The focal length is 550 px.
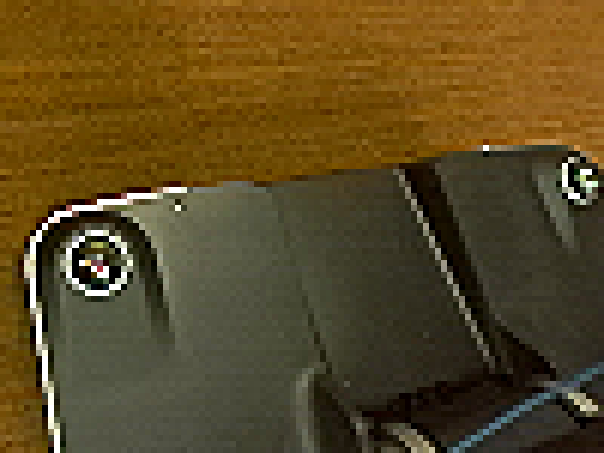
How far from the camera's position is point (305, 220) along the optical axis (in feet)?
1.911

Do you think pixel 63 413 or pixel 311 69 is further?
pixel 311 69

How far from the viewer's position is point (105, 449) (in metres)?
0.405

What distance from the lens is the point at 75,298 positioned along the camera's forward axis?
429 millimetres

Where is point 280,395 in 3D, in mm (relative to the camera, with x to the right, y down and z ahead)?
(-18, 142, 454)

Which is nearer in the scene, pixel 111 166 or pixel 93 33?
pixel 111 166

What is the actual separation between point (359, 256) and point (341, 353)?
0.354 feet

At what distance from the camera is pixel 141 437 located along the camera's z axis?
41.3 cm

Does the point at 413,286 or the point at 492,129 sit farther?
the point at 492,129

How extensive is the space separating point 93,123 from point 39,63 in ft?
0.616

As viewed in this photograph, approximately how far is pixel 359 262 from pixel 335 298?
5.2cm

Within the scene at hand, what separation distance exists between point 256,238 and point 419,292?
18.7cm

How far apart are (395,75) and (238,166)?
0.269 metres

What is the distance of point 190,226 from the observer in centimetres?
48.5

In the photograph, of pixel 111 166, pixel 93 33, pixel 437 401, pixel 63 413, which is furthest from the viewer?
pixel 93 33

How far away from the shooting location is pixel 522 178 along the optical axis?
640mm

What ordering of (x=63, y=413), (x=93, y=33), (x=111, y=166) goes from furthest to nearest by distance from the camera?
(x=93, y=33) → (x=111, y=166) → (x=63, y=413)

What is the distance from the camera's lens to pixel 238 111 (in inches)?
28.47

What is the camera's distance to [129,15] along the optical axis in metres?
0.801

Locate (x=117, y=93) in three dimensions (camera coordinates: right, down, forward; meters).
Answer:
(-0.241, -0.173, 0.706)

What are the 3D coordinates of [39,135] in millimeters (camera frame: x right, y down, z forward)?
(-304, -105, 617)

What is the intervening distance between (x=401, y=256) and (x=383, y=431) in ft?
0.700

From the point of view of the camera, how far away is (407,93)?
75.1 cm
